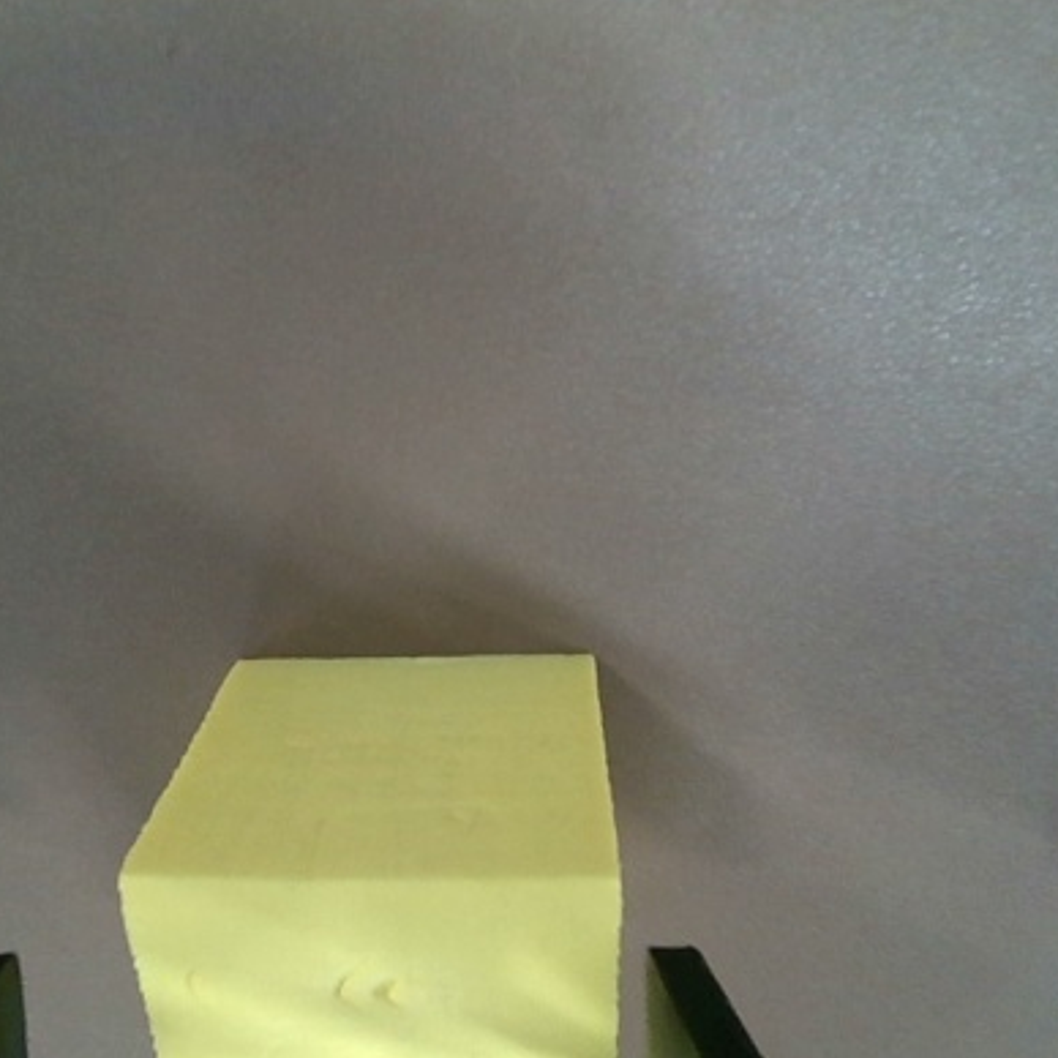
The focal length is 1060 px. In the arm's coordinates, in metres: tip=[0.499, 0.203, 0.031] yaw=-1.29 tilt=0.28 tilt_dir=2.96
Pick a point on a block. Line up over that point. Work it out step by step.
Block: pixel (383, 936)
Going straight down, the gripper lands at: (335, 969)
Gap right in the image ≈ 0.011 m
Gap up in the image ≈ 0.026 m
Image right, in the arm's axes = (cos(yaw), sin(yaw)) = (cos(-1.29), sin(-1.29)) = (0.277, -0.961)
Image up, in the arm's axes = (-sin(yaw), cos(yaw)) = (0.961, 0.277)
Move = gap right * image right + gap up * image up = 0.011 * (0.277, -0.961) + 0.026 * (0.961, 0.277) = (0.028, -0.003) m
New position = tip + move = (0.499, 0.203) + (0.028, -0.003) = (0.527, 0.200) m
Distance to move = sqrt(0.028^2 + (-0.003)^2) = 0.028 m
Already lined up (within 0.02 m)? 0.028 >= 0.02, so no
